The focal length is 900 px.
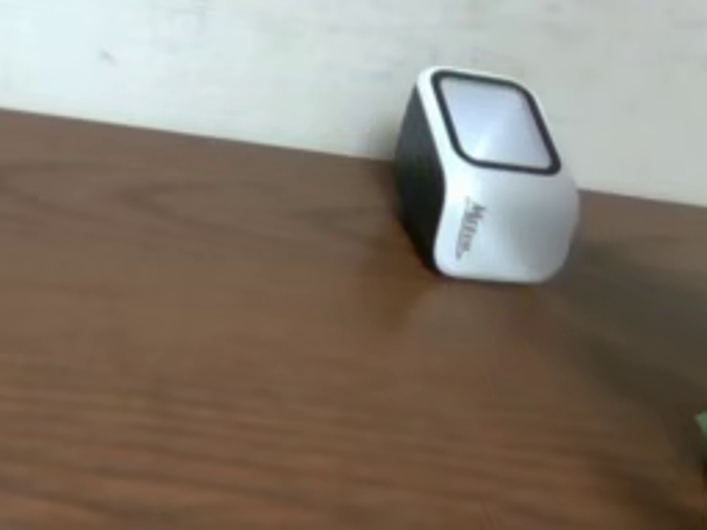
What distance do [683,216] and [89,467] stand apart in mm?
531

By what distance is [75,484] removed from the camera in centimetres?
31.6

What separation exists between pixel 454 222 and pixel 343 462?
0.608 ft

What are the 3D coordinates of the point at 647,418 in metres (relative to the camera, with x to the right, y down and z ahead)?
(0.146, 0.077, 0.450)

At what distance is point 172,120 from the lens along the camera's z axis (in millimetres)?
601

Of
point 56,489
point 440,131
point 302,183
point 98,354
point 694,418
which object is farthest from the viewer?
point 302,183

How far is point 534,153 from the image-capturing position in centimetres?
53.6

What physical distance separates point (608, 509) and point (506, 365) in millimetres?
99

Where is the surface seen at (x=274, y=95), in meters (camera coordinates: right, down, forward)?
(-0.054, -0.113, 0.610)

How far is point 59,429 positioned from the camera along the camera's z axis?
33.7cm

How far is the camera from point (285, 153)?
24.25 inches

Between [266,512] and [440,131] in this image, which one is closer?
[266,512]

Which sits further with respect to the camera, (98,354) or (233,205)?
(233,205)

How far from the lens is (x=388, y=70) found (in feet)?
2.031

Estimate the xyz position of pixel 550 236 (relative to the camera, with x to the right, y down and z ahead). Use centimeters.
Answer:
(11.2, -1.6, 52.3)

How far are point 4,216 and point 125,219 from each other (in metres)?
0.064

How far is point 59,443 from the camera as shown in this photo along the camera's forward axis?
0.331m

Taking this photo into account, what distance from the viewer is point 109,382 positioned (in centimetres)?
36.8

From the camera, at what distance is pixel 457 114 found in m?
0.536

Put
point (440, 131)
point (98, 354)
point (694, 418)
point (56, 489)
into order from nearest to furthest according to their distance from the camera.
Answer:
point (56, 489) → point (98, 354) → point (694, 418) → point (440, 131)

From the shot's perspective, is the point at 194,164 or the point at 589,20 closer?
the point at 194,164

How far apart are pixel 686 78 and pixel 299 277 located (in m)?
0.363

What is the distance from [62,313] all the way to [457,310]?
0.690 feet
